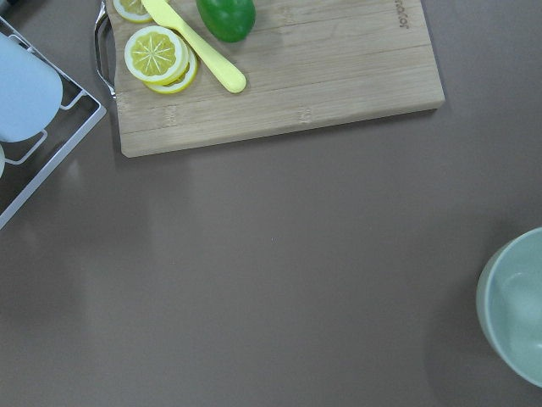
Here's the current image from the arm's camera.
the surface at (103, 60) z-depth: 415 millimetres
straight-line distance the surface at (133, 35) to the surface at (474, 314): 427 millimetres
the surface at (434, 350) distance from lens: 371 millimetres
camera depth of the surface at (181, 172): 398 millimetres
